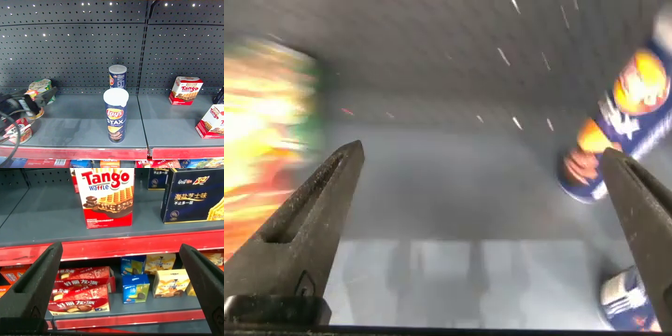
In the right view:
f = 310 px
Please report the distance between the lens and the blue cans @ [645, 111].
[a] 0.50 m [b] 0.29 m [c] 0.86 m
b
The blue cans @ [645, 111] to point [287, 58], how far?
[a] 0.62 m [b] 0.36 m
b
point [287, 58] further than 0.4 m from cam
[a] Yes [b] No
b
